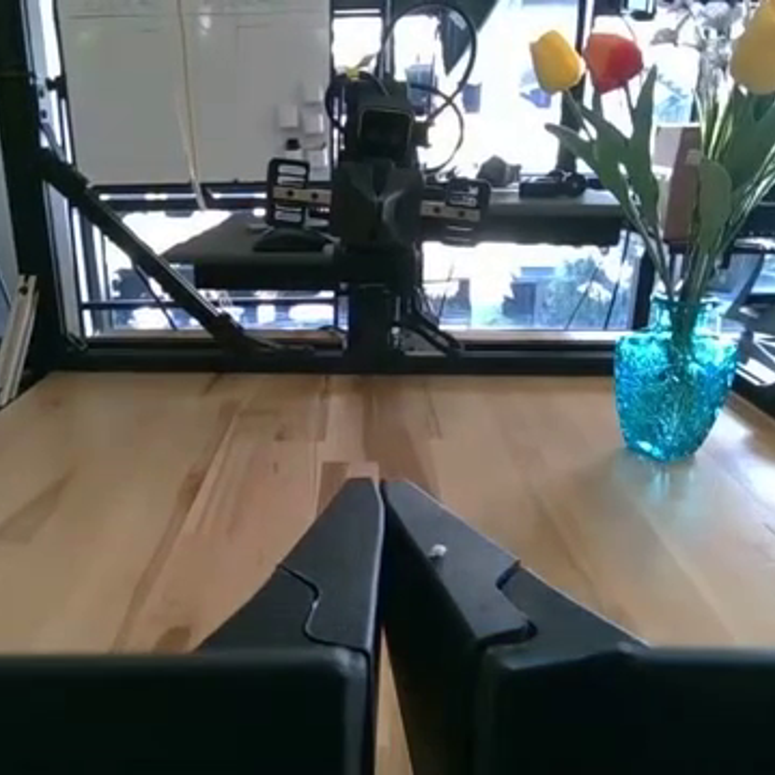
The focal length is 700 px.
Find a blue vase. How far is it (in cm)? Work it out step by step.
Position in the image: (677, 358)
Edge pixels: (663, 461), (682, 308)
Span in pixels = √((682 − 663)² + (461 − 308)²) = 154 px
Actual span ≈ 12.3 cm
Depth = focal length × actual span ÷ span in pixels = 700 × 12.3 ÷ 154 = 55.9 cm
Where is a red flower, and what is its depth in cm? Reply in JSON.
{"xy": [614, 57], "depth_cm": 48.3}
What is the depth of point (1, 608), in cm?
38.6
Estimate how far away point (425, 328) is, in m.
0.79
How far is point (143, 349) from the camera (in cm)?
80.1
